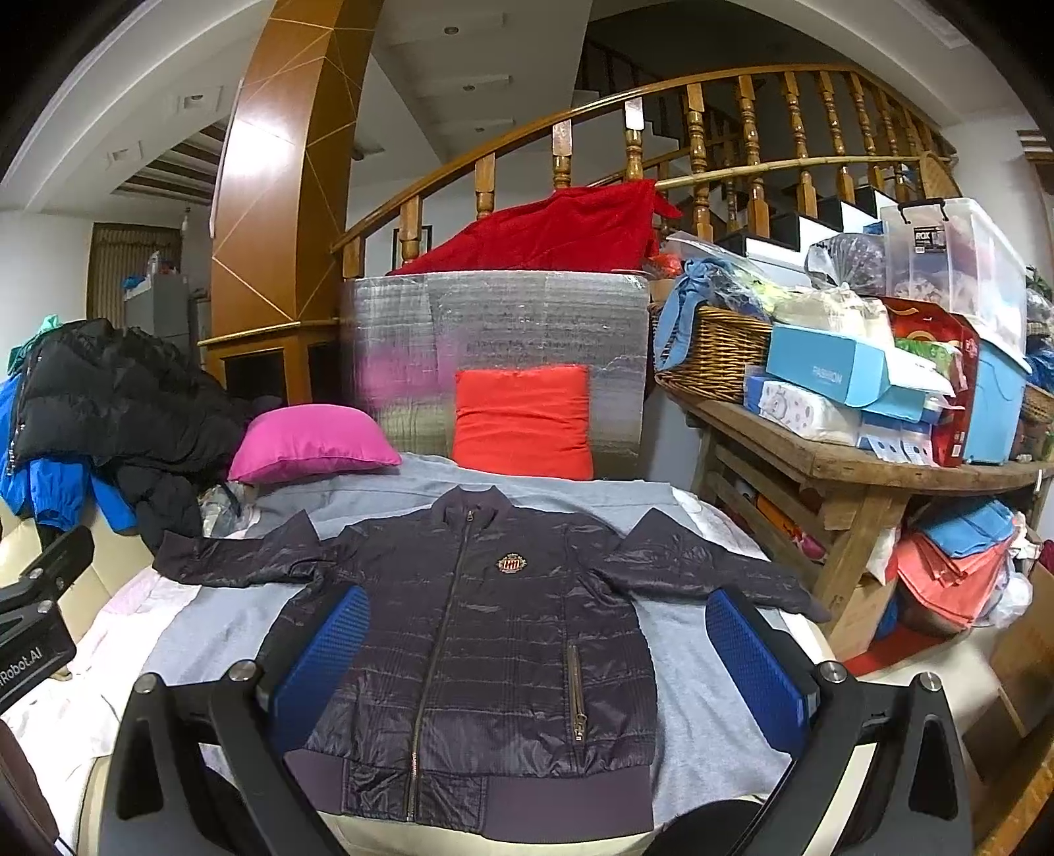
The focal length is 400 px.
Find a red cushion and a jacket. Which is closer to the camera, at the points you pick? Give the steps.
Red cushion: pixel (521, 420), depth ≈ 114.1 cm
Jacket: pixel (492, 706), depth ≈ 37.0 cm
Comparison: 37.0 < 114.1
Closer to the camera: jacket
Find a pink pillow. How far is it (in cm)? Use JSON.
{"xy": [287, 444], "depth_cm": 74.2}
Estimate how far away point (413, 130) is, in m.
2.51
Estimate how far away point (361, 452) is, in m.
0.82
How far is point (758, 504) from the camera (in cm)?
109.1
